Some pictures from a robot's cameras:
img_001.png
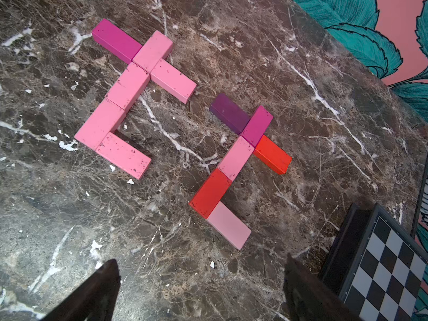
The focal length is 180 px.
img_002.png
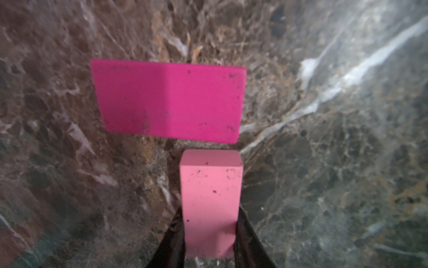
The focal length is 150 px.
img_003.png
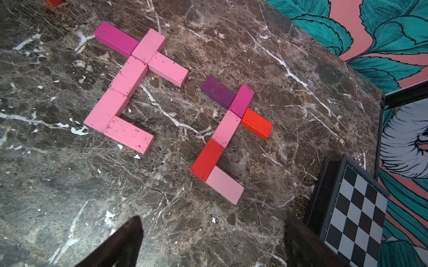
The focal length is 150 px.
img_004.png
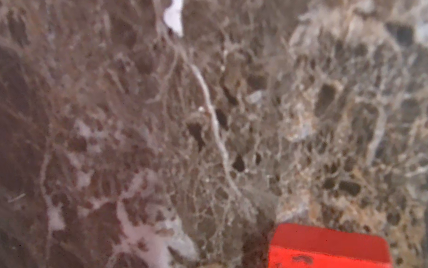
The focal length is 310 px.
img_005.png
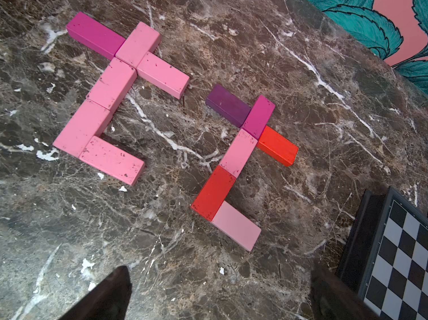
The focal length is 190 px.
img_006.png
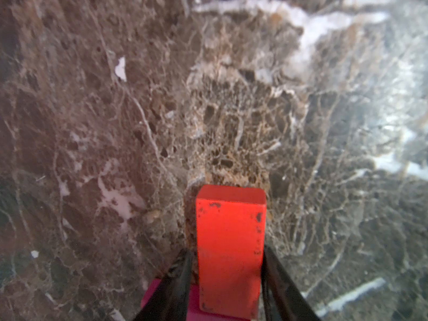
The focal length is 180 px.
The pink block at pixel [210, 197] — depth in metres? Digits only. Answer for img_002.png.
0.074
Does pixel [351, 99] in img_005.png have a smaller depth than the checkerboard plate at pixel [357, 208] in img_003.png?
no
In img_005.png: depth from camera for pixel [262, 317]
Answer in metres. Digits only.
0.231
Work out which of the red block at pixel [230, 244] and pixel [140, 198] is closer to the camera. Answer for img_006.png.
red block at pixel [230, 244]
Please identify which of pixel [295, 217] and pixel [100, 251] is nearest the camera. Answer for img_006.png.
pixel [295, 217]
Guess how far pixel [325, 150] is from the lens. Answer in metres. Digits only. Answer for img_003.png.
0.331
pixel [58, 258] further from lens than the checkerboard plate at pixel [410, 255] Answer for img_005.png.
no
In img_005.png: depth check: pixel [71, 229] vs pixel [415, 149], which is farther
pixel [415, 149]
